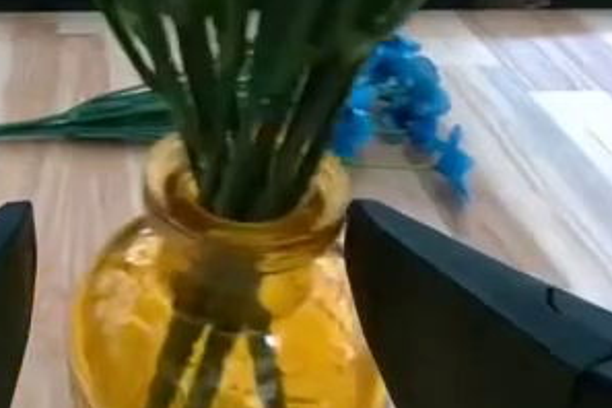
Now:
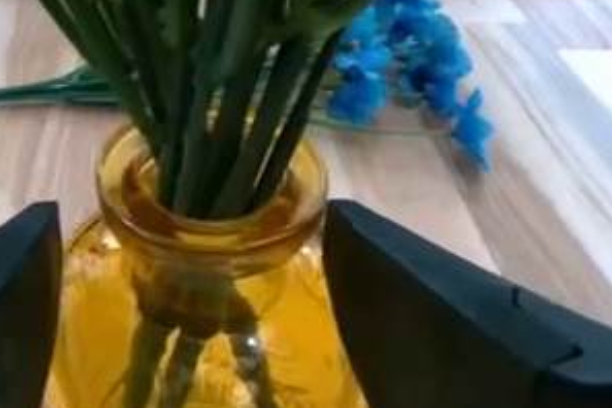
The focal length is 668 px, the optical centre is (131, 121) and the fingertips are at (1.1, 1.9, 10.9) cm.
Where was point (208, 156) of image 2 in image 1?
[248, 162]
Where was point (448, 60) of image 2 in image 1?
[427, 99]
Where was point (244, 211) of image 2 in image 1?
[276, 214]
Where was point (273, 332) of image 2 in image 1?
[290, 338]
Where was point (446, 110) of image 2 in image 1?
[428, 145]
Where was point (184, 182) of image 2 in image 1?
[225, 185]
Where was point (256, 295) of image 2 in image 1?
[285, 293]
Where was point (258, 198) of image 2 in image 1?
[289, 203]
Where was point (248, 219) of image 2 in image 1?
[279, 222]
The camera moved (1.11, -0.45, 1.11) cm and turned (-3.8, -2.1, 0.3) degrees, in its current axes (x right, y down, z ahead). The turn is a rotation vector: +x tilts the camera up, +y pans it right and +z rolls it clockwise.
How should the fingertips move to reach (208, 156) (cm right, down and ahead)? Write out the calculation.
In image 1: (248, 162)
Lens distortion: small
Without the rotation = (248, 162) rotated by (3.8, 2.1, -0.3) degrees = (273, 117)
Shift in x = 273 − 208 = 65 px
Pixels from centre = 273 − 131 = 142 px
Depth = (focal length × move right − pixels from centre × move ahead) ÷ shift = (668 × 1.11 − 142 × 1.11) ÷ 65 = (741.48 − 157.62) ÷ 65 = 583.86 ÷ 65 = 9.0 cm
Right of the camera = (x − centre x) × depth ÷ focal length = (208 − 131) × 9.0 ÷ 668 = 1.0 cm
Down from the camera = (y − centre y) × depth ÷ focal length = (156 − 121) × 9.0 ÷ 668 = 0.5 cm
From the fingertips = (right, down, depth) − fingertips = (1.0, 0.5, 9.0) − (1.1, 1.9, 10.9) = (-0.1, -1.4, -1.9) cm
Between the fingers? no
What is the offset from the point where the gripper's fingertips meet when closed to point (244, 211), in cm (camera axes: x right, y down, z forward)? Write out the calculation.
In image 1: (276, 214)
Lens distortion: small
Without the rotation = (276, 214) rotated by (3.8, 2.1, -0.3) degrees = (301, 169)
Shift in x = 301 − 244 = 57 px
Pixels from centre = 301 − 131 = 170 px
Depth = (focal length × move right − pixels from centre × move ahead) ÷ shift = (668 × 1.11 − 170 × 1.11) ÷ 57 = (741.48 − 188.7) ÷ 57 = 552.78 ÷ 57 = 9.7 cm
Right of the camera = (x − centre x) × depth ÷ focal length = (244 − 131) × 9.7 ÷ 668 = 1.6 cm
Down from the camera = (y − centre y) × depth ÷ focal length = (211 − 121) × 9.7 ÷ 668 = 1.3 cm
From the fingertips = (right, down, depth) − fingertips = (1.6, 1.3, 9.7) − (1.1, 1.9, 10.9) = (0.5, -0.6, -1.2) cm
Between the fingers? yes
